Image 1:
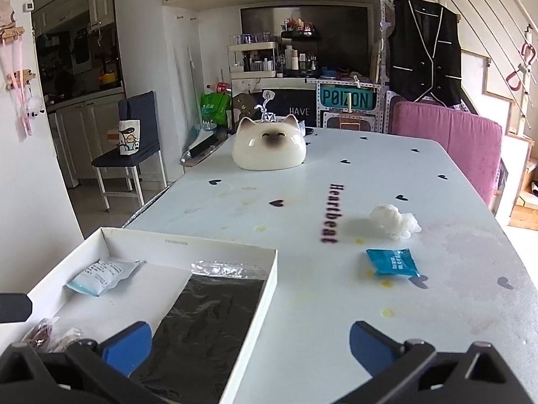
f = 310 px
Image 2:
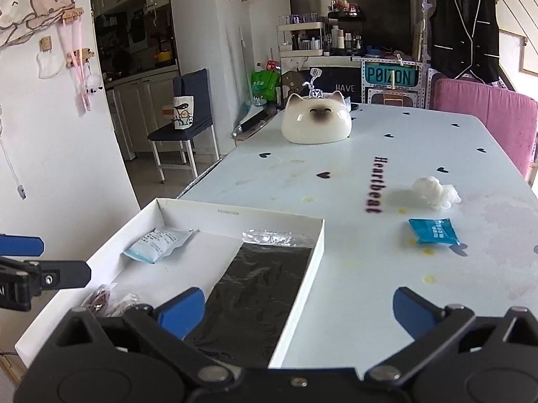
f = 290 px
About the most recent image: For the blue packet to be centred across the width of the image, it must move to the left.
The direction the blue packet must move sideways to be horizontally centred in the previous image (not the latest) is left.
